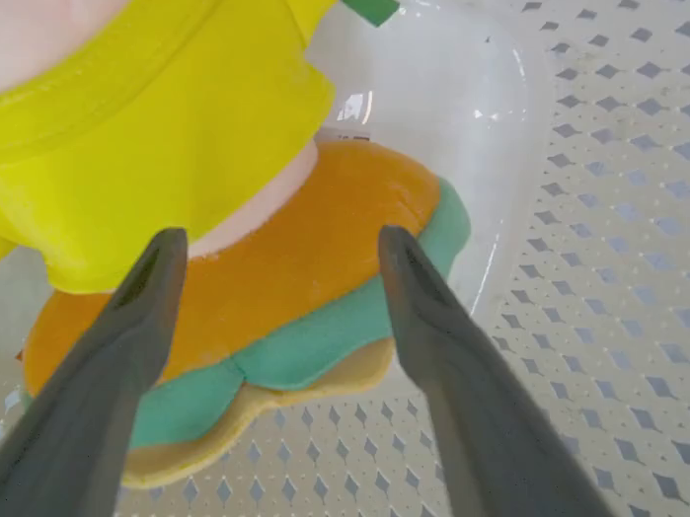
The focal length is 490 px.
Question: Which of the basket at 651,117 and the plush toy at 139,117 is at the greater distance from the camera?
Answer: basket

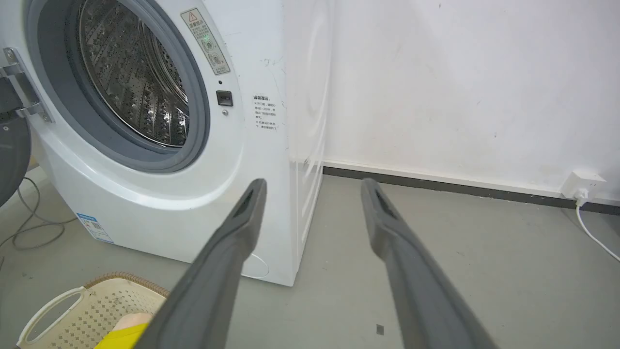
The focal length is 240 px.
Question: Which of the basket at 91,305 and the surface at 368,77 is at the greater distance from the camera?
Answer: surface at 368,77

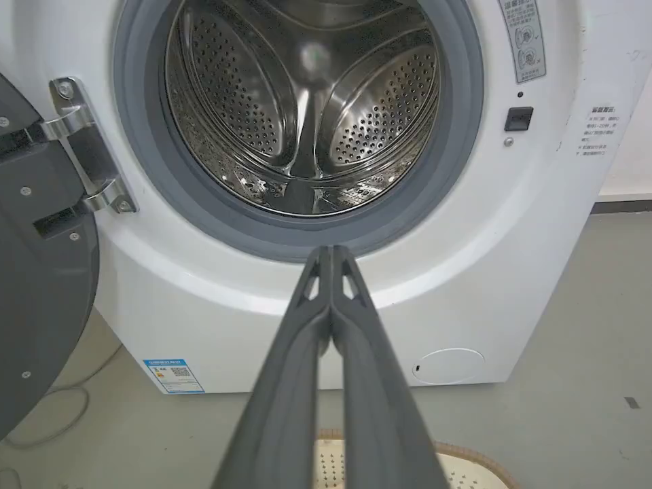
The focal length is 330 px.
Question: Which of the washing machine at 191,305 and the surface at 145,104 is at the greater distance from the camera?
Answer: washing machine at 191,305

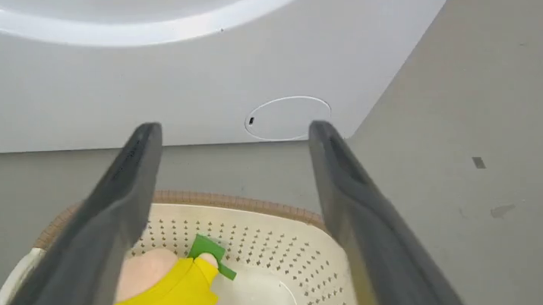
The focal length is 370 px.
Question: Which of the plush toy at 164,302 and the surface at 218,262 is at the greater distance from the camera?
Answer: surface at 218,262

